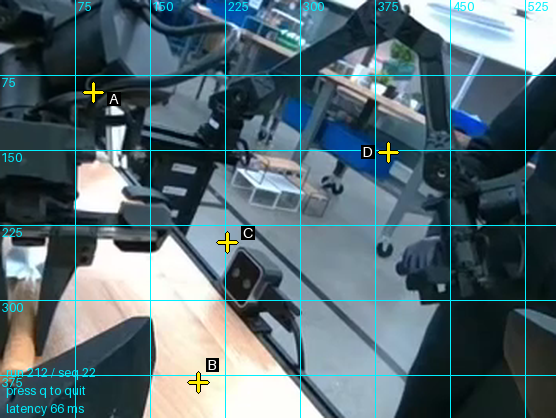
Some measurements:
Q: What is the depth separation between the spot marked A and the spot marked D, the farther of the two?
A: 322.1 cm
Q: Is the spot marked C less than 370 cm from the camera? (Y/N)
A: Y
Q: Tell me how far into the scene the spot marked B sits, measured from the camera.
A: 35.5 cm
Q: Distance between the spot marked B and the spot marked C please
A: 237.3 cm
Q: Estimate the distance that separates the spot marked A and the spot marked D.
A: 335.1 cm
